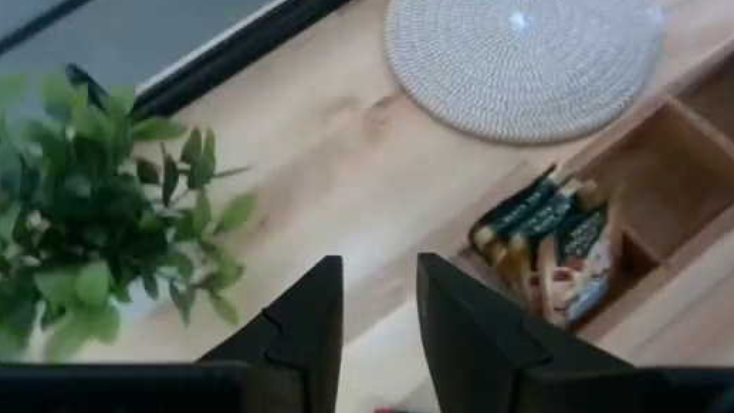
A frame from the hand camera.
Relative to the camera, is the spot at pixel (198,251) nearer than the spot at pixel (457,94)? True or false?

true

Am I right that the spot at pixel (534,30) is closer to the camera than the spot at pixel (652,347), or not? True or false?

false

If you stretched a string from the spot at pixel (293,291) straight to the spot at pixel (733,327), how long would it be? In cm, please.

29.7 centimeters

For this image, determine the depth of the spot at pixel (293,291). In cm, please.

8.3 centimeters

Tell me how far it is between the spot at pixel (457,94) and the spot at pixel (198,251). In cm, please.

20.8 centimeters

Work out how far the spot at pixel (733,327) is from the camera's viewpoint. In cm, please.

27.3 centimeters

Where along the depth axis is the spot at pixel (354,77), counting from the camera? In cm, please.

35.3 centimeters

